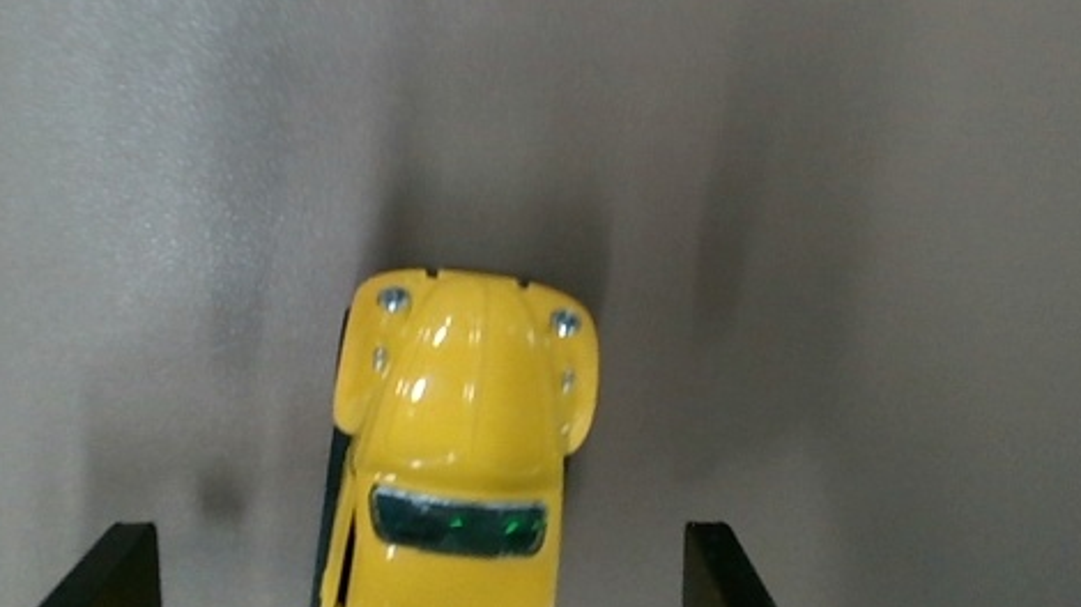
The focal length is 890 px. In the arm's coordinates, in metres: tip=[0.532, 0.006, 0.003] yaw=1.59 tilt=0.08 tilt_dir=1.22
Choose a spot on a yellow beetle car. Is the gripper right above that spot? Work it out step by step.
Yellow beetle car: pixel (468, 369)
Going straight down, the gripper lands at: (422, 542)
Gap right in the picture ≈ 0.009 m
Gap up in the picture ≈ 0.036 m
Picture right, in the arm's axes = (cos(yaw), sin(yaw)) = (cos(1.59), sin(1.59)) = (-0.019, 1.000)
Picture up, in the arm's axes = (-sin(yaw), cos(yaw)) = (-1.000, -0.019)
Move = gap right × picture right + gap up × picture up = 0.009 × (-0.019, 1.000) + 0.036 × (-1.000, -0.019) = (-0.036, 0.008) m
Goal = tip + move = (0.532, 0.006) + (-0.036, 0.008) = (0.496, 0.014) m
Length of the move = √((-0.036)² + 0.008²) = 0.037 m
Lined up (within 0.02 m)? 0.037 ≥ 0.02, so no
